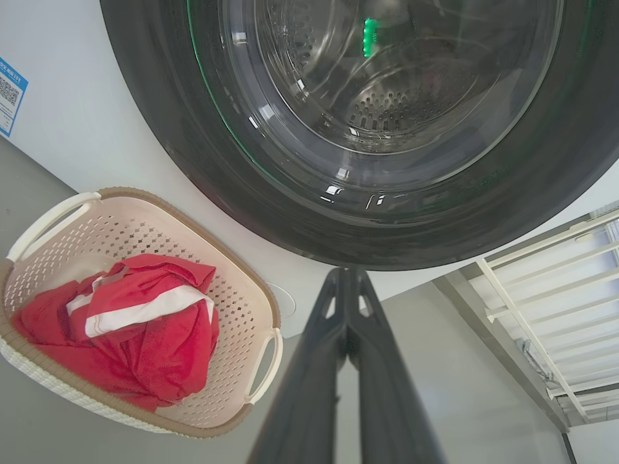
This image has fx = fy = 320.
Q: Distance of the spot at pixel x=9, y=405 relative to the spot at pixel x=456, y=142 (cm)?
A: Somewhere around 58.0 cm.
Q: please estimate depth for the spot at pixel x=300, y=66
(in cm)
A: Depth: 36.7 cm.
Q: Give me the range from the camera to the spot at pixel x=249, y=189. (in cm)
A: Depth: 41.5 cm.
